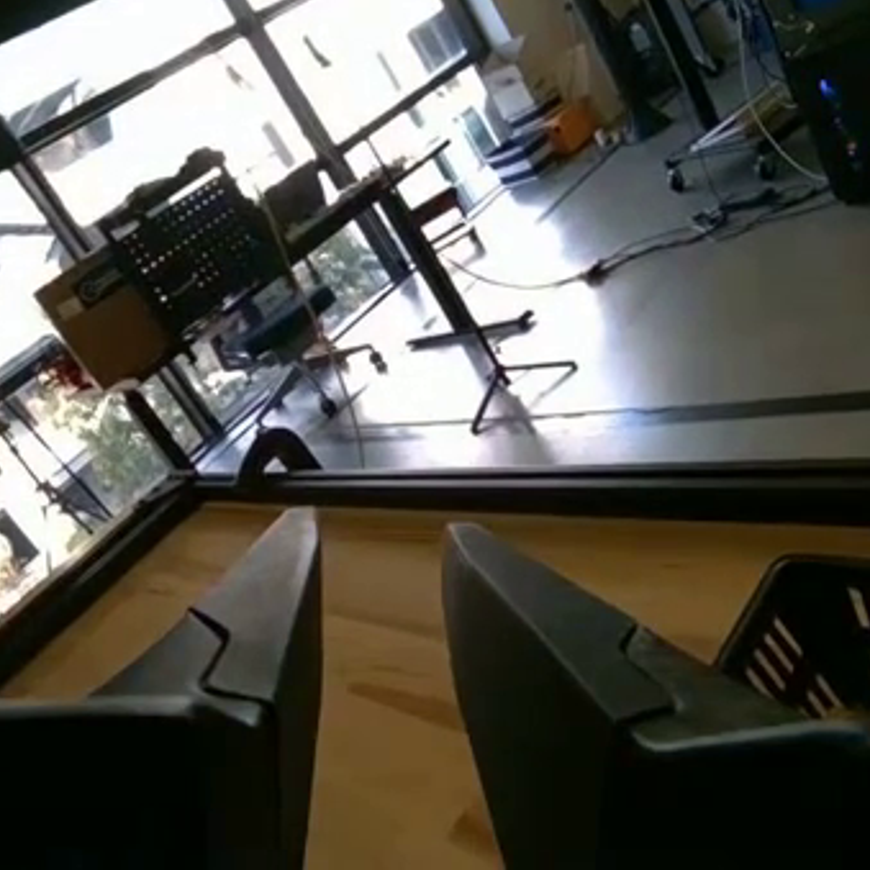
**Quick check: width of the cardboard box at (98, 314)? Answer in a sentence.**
The cardboard box at (98, 314) measures 272 mm across.

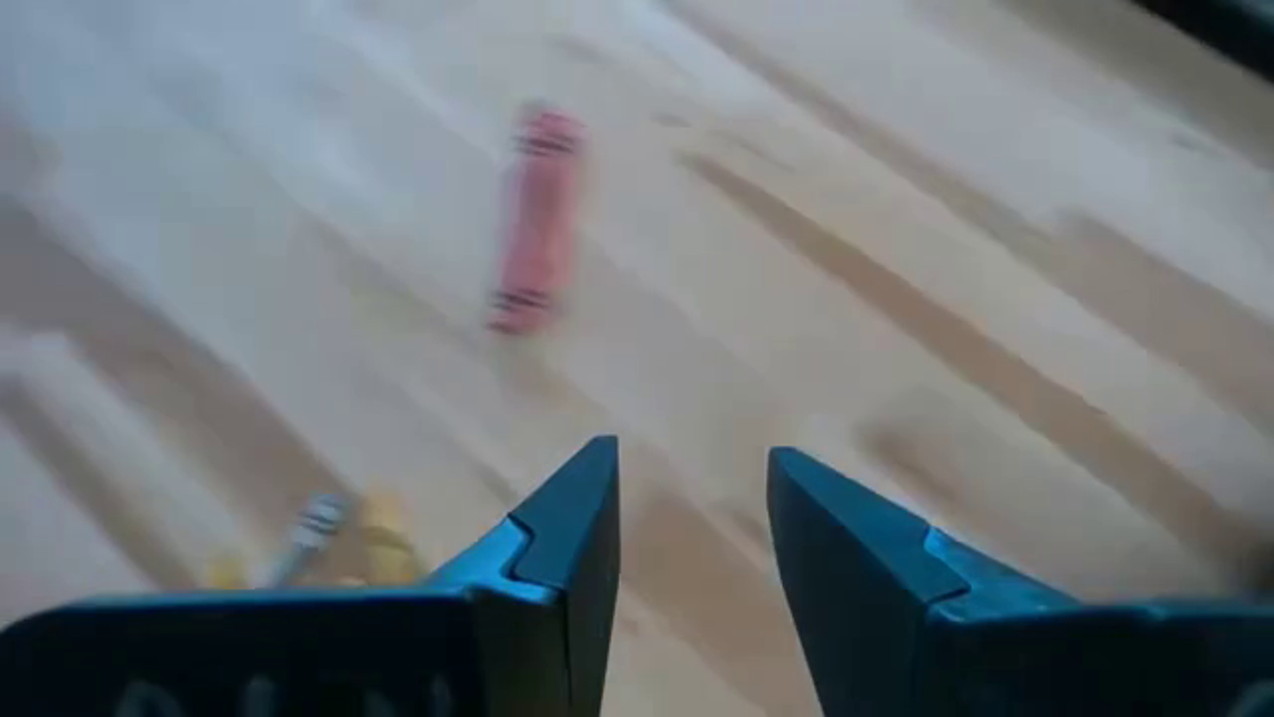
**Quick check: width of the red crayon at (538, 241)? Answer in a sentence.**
The red crayon at (538, 241) measures 25 mm across.

